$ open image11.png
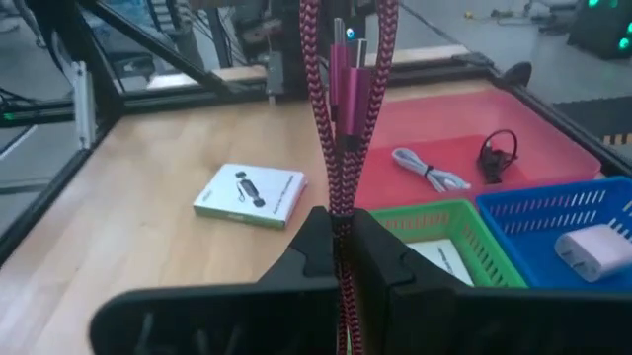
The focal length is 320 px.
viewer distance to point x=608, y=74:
261 cm
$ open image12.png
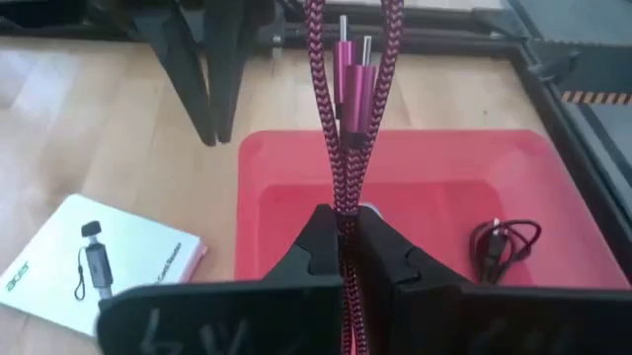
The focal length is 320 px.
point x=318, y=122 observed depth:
35 cm
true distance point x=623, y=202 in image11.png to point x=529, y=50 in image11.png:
360 cm
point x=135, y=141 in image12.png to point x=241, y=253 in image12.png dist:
16 cm
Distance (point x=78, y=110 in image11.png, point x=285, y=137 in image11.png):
36 cm
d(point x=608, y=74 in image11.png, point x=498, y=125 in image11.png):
315 cm
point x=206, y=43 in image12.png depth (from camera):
14 cm
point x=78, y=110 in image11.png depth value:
54 cm
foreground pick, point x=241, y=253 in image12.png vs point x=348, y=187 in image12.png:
Point x=348, y=187 in image12.png
